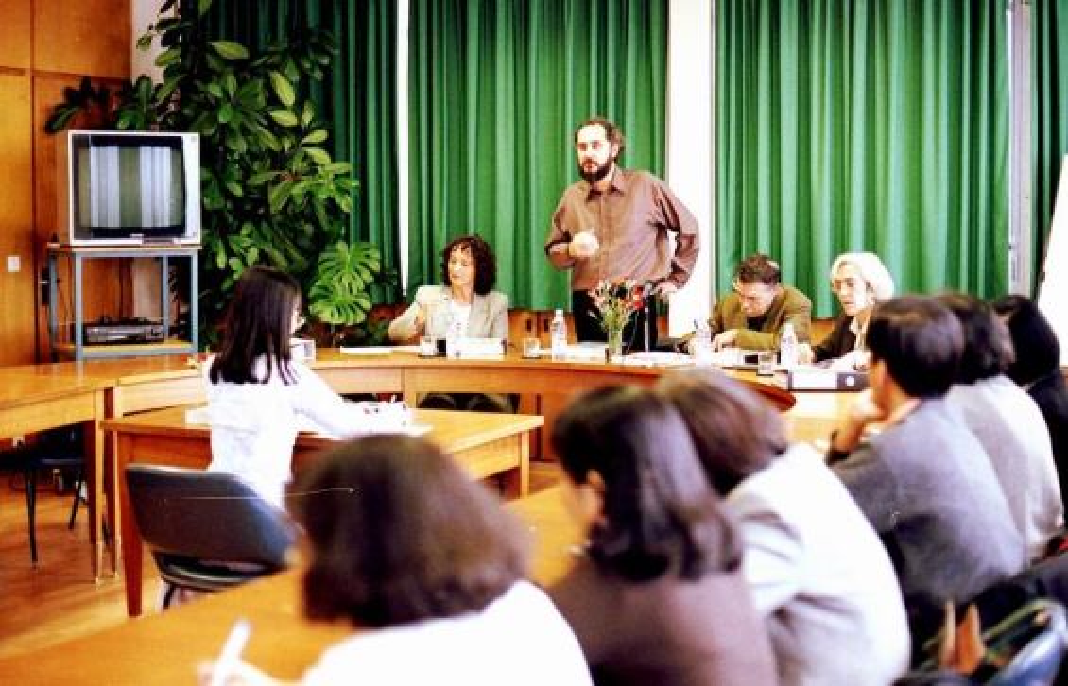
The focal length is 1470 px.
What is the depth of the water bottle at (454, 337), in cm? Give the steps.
Opposite edges: (457, 311), (448, 357)
Real size ≈ 20.6 cm
Size in the image = sqrt((457 - 448)^2 + (357 - 311)^2) = 47 px
Depth = focal length * real size / size in the image = 1470 * 20.6 / 47 = 644.3 cm
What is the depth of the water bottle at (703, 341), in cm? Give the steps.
Opposite edges: (701, 320), (701, 364)
Real size ≈ 18.3 cm
Size in the image = 364 - 320 = 44 px
Depth = focal length * real size / size in the image = 1470 * 18.3 / 44 = 611.4 cm
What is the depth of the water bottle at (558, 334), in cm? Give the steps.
Opposite edges: (557, 308), (559, 360)
Real size ≈ 22.3 cm
Size in the image = sqrt((559 - 557)^2 + (360 - 308)^2) = 52 px
Depth = focal length * real size / size in the image = 1470 * 22.3 / 52 = 630.4 cm
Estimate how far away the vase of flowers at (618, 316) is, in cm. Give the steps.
Opposite edges: (617, 282), (617, 358)
Real size ≈ 32.3 cm
Size in the image = 358 - 282 = 76 px
Depth = focal length * real size / size in the image = 1470 * 32.3 / 76 = 624.7 cm
